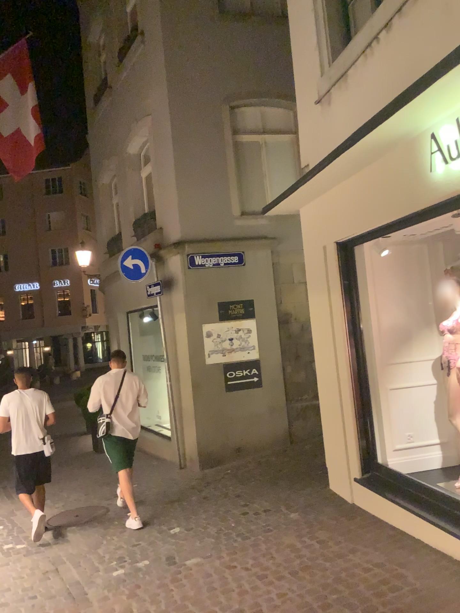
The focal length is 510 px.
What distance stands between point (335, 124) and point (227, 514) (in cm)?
385

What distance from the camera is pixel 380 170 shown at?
3893 millimetres

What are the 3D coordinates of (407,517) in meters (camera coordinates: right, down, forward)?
(1.39, 1.70, 3.98)

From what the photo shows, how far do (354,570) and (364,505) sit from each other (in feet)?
3.54

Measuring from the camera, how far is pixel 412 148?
11.4 ft

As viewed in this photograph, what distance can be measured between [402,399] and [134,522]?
112 inches

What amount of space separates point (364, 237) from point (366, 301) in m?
0.88

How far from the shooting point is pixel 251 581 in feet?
11.8

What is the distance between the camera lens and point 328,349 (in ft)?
16.4

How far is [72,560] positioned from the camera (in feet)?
14.4

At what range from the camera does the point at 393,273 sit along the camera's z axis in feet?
15.9

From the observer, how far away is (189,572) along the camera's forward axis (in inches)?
153

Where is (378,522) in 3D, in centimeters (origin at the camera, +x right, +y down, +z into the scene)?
(126, 187, 429)

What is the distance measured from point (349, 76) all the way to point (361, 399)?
9.67 ft

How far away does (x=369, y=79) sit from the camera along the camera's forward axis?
13.3 ft

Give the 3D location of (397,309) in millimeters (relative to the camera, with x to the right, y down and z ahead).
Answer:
(1602, 86, 4840)

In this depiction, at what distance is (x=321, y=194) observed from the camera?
15.4ft
